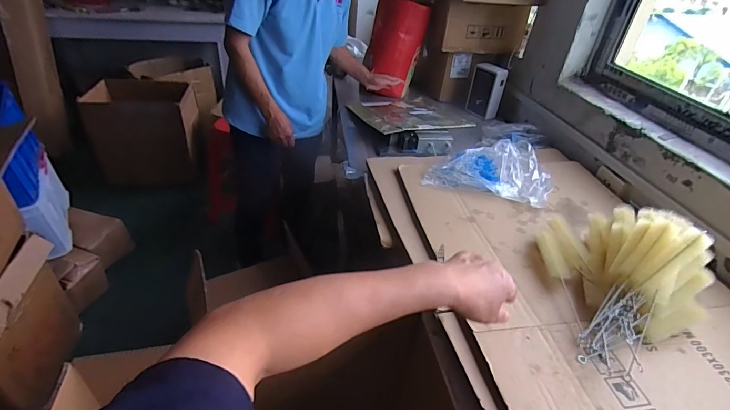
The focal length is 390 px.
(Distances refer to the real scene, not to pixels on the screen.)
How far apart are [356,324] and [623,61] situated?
126.3 cm

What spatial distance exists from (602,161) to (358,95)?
1021 millimetres

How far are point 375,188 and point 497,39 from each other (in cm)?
86.4

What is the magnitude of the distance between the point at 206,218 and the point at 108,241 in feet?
1.510

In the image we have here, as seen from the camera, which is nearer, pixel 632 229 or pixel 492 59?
pixel 632 229

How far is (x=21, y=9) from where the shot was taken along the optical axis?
2090mm

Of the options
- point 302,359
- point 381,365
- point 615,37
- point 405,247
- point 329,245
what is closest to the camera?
point 302,359

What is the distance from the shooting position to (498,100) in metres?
1.418

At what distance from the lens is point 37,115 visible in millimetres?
2233

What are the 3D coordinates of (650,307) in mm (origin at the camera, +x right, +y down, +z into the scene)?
(438, 158, 596)

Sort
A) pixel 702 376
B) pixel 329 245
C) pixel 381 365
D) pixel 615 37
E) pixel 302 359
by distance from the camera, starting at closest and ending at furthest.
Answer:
pixel 302 359 < pixel 702 376 < pixel 381 365 < pixel 615 37 < pixel 329 245

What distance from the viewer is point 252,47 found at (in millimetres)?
1082

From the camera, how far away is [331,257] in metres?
2.031

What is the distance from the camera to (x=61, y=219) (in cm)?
146.0

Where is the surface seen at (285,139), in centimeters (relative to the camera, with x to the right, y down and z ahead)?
(-24.7, -20.5, 120.7)

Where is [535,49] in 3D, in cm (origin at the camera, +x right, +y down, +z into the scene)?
(59.1, -53.8, 134.6)

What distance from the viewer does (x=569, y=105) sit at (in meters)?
1.186

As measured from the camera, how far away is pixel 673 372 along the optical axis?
0.574m

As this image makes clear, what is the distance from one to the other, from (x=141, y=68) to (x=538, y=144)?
233.0 centimetres

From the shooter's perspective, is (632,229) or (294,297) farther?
(632,229)

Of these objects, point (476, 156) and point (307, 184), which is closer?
point (476, 156)

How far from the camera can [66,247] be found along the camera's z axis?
1409mm

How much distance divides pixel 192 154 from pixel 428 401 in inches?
67.00
